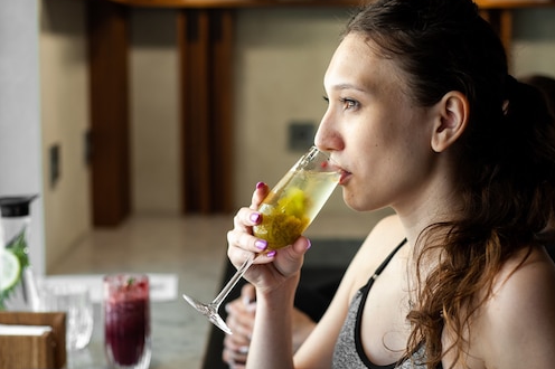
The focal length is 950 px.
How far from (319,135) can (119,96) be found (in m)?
2.29

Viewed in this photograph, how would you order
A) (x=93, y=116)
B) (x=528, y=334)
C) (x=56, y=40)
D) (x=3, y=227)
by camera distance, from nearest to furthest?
(x=528, y=334) → (x=3, y=227) → (x=56, y=40) → (x=93, y=116)

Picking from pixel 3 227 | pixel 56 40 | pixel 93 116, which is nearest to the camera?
pixel 3 227

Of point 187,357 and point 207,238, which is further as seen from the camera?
point 207,238

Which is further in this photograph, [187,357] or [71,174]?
[71,174]

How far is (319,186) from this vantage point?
1462 millimetres

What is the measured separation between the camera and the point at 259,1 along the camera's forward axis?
363 cm

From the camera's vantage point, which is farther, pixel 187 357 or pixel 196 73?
pixel 196 73

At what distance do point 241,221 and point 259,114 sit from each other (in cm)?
238

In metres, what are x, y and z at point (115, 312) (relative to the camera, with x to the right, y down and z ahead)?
(-0.33, 0.26, 1.92)

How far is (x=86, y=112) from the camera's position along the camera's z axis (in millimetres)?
3460

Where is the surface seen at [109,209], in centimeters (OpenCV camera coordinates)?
(-63, 9, 358)

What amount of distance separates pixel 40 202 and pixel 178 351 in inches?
35.3

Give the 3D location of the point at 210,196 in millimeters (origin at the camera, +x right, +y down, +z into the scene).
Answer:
(-271, 48, 3867)

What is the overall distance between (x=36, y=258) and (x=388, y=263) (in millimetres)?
1441

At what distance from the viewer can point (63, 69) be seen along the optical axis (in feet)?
9.99

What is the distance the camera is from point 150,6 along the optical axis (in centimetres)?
373

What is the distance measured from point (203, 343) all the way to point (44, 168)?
0.93 meters

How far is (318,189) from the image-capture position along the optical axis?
1469 millimetres

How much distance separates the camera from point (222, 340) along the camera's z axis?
8.46 ft

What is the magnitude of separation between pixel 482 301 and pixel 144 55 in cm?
269

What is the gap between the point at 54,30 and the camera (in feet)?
9.58

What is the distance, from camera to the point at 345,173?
1.42 m
